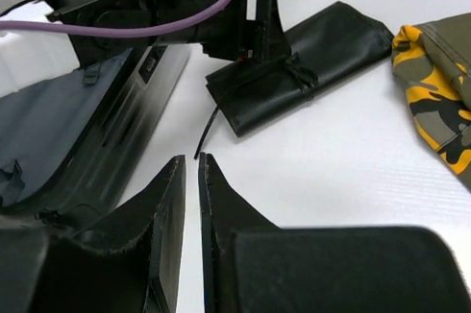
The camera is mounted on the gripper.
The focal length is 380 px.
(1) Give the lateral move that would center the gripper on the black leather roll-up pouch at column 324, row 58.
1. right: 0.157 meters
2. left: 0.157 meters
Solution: 1. right: 0.157 meters
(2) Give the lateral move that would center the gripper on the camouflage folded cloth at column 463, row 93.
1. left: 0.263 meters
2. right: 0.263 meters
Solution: 2. right: 0.263 meters
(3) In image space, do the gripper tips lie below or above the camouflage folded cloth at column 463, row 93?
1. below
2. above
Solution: 1. below
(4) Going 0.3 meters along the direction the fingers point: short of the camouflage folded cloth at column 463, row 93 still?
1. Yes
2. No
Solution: 2. No
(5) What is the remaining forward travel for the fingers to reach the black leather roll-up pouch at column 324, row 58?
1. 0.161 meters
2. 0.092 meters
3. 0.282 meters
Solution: 3. 0.282 meters
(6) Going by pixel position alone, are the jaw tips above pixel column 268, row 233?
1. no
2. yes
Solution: 2. yes
